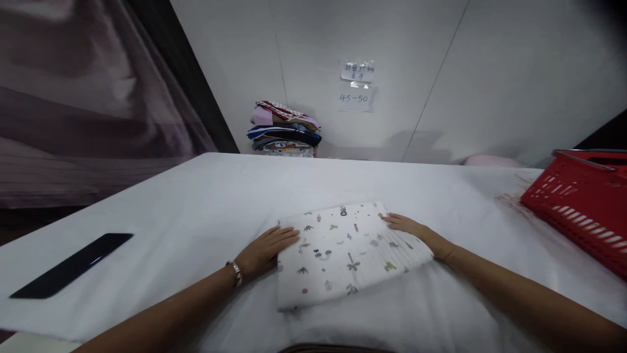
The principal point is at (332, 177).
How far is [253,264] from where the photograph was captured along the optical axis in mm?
299

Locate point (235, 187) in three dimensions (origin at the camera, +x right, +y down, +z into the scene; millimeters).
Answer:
(-380, 54, 595)

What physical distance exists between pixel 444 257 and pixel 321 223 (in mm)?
294

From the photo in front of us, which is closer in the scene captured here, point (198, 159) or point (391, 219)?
point (391, 219)

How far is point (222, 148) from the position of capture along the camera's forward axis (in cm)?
165.9

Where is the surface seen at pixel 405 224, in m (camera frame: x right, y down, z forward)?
(0.184, 0.156, 0.380)

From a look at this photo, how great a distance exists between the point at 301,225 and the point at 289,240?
0.059 meters

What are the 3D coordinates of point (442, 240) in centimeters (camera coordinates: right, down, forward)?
(25.2, 19.4, 34.9)

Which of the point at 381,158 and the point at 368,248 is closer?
the point at 368,248

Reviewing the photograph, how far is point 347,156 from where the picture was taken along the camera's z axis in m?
1.473

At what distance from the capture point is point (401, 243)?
32.6 centimetres

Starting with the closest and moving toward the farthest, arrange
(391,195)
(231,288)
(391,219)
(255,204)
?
(231,288)
(391,219)
(255,204)
(391,195)

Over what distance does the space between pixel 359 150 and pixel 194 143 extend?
149.4 centimetres

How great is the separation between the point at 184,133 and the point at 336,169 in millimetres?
1402

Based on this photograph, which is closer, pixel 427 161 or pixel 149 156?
pixel 149 156

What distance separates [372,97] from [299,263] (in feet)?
4.272

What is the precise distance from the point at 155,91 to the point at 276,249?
1.650m

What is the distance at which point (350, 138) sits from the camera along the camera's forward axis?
1.331 meters

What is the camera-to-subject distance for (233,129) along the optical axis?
1.202 metres

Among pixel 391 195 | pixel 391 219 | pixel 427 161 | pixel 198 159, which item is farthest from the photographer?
pixel 427 161

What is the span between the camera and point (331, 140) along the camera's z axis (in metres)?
1.327

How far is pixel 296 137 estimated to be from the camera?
124.9cm

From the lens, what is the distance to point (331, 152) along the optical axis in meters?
1.425
